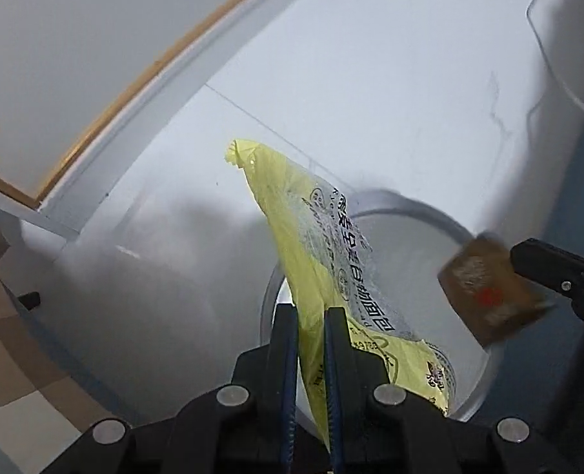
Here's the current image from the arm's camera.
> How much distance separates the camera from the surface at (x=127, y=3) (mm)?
Maybe 298 millimeters.
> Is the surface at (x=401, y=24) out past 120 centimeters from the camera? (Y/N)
N
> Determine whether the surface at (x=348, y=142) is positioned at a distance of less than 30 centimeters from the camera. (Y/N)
N
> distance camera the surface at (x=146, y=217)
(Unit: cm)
I'd say 51.3 centimeters.
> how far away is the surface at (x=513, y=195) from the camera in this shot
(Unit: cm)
56.9 centimeters, roughly.
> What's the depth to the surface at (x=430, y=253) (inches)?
Roughly 12.8 inches from the viewpoint.
